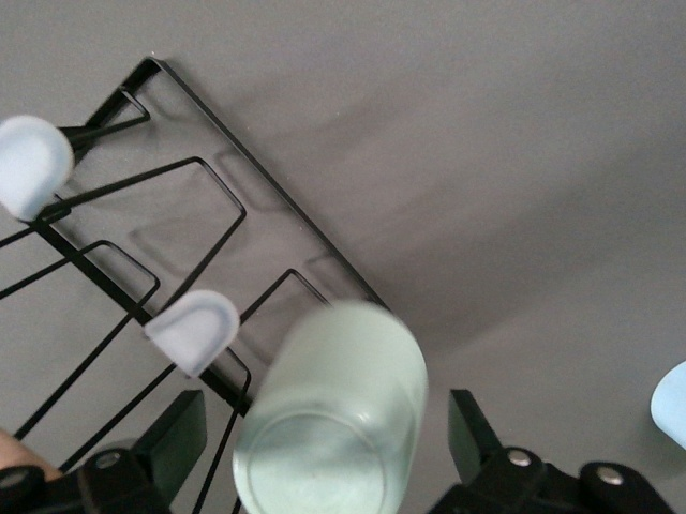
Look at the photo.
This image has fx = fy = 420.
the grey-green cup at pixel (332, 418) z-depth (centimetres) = 13.0
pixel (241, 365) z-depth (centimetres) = 30.0
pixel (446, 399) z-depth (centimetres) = 31.3
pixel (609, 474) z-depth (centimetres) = 9.5
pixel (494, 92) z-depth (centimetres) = 24.4
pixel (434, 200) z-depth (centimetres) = 26.5
